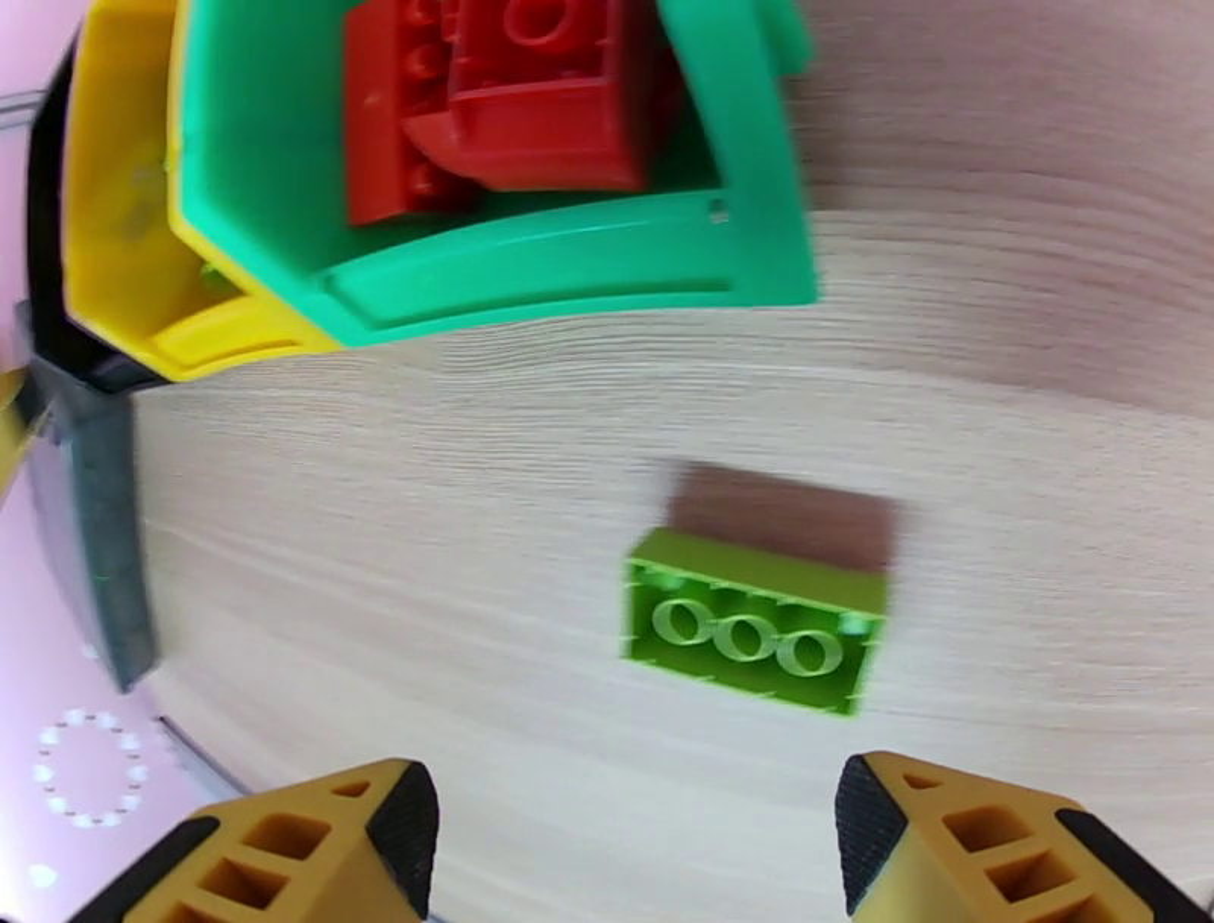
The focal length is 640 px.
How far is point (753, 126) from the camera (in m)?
0.074
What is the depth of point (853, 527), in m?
0.150
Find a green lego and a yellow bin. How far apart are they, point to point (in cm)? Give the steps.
Green lego: pixel (761, 623), depth ≈ 14.6 cm
Yellow bin: pixel (141, 290), depth ≈ 17.9 cm
Offset in the image plane ≈ 24.1 cm
Depth offset = 17.9 - 14.6 = 3.3 cm
Total distance = sqrt(offset in the image plane^2 + depth offset^2) = sqrt(24.1^2 + 3.3^2) = 24.3 cm
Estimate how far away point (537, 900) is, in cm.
28.0
